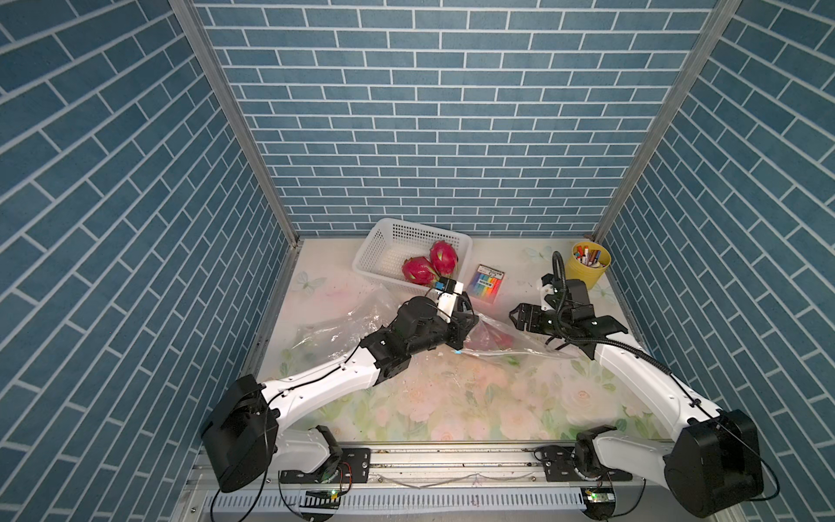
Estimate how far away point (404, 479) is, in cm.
74.3
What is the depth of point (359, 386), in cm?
54.0
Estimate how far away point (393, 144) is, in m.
0.976
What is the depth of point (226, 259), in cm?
87.3
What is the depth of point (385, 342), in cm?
60.0
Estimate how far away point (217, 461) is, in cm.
42.0
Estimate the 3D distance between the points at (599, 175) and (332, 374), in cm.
101.9
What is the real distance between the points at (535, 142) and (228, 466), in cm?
102.3
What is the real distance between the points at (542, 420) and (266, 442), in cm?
66.6
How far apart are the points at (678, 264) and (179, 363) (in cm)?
125.2
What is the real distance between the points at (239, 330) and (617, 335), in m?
0.967
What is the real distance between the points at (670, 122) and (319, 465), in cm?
122.2
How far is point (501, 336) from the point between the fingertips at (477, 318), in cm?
11.2
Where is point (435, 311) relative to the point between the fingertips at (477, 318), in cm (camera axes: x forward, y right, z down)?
-15.6, -10.0, -3.8
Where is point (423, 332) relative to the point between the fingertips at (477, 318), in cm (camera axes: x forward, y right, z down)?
-14.9, -12.2, 0.3
